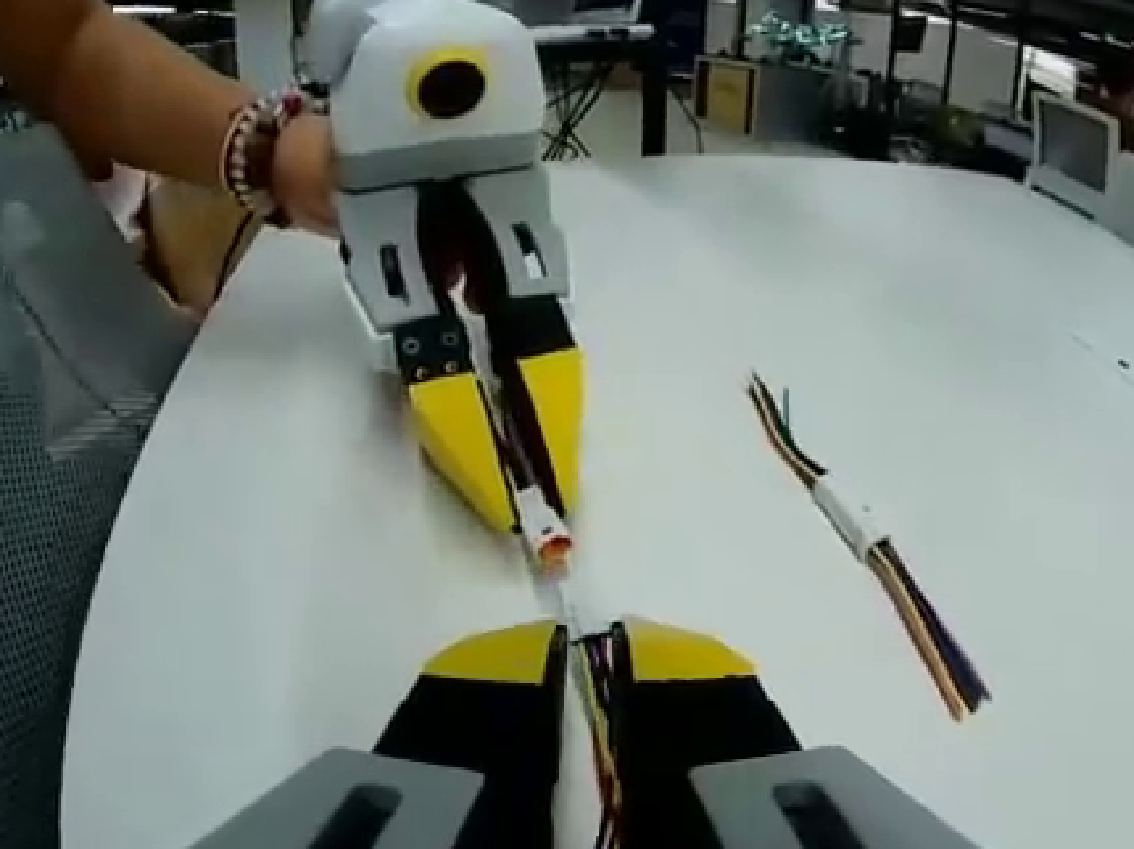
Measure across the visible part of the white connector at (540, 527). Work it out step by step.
Actual span ≈ 2.5 cm
Endpoints: (522, 491), (560, 566)
Apparent span = √((560 − 522)² + (566 − 491)²) = 84 px
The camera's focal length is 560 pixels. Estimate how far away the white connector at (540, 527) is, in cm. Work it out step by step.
Distance = focal length × actual span / apparent span = 560 × 2.5 / 84 = 16.7 cm
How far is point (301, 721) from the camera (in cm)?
11.6
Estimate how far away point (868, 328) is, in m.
0.28
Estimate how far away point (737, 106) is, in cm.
414.8
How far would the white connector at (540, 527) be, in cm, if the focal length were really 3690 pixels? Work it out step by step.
Distance = focal length × actual span / apparent span = 3690 × 2.5 / 84 = 109.8 cm
